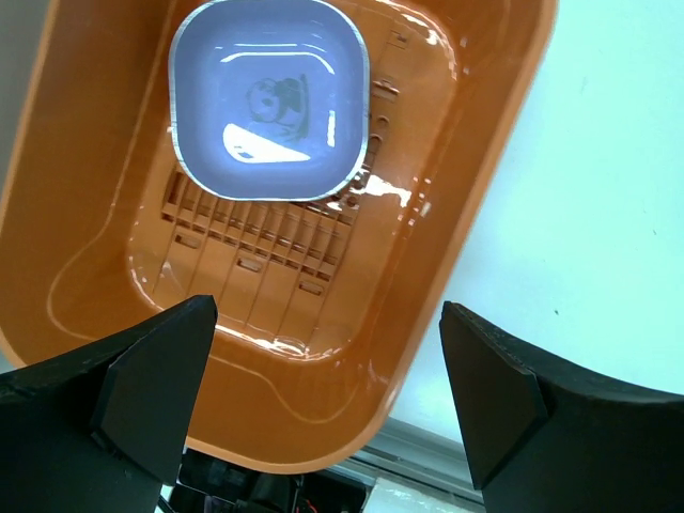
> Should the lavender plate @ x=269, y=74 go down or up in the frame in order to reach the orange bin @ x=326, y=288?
Down.
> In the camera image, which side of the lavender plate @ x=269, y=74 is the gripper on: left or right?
Right.
